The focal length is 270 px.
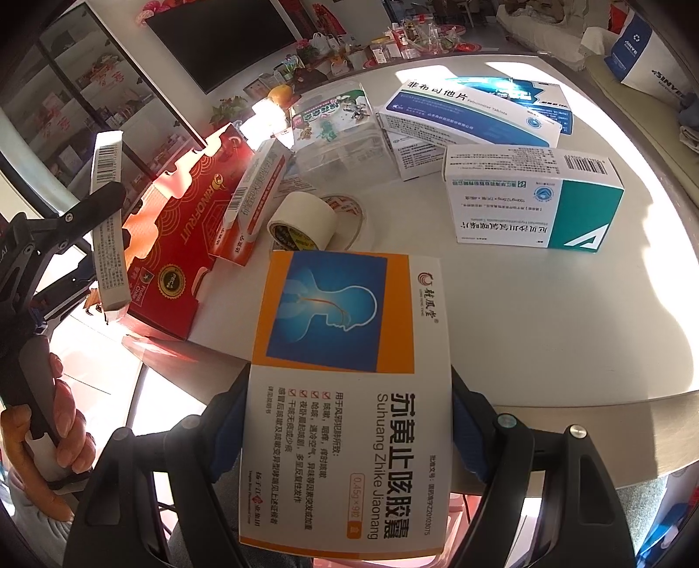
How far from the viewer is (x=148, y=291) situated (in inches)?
8.07

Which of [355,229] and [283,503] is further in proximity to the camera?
[355,229]

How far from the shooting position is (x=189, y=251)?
253 mm

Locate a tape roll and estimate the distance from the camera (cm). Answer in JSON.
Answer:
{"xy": [304, 221], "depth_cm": 18.1}

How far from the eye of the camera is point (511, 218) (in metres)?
0.13

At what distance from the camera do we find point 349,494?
0.08m

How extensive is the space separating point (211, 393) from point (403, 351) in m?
0.18

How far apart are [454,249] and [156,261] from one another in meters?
0.27

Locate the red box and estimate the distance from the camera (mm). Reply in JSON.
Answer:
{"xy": [175, 245], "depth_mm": 235}

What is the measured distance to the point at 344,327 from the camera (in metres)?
0.11

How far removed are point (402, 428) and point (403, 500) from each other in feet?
0.09

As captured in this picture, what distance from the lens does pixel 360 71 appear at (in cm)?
52.4

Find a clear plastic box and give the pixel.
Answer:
(341,140)

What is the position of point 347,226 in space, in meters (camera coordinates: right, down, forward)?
(-0.001, -0.055, 0.214)

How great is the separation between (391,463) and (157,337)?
1.019 ft

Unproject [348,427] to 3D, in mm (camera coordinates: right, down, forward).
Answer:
(0, 48, 88)

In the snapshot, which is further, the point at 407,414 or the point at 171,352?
the point at 171,352

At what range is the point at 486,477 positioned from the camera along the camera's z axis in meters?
0.06

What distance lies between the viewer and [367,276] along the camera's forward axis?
11.7 cm
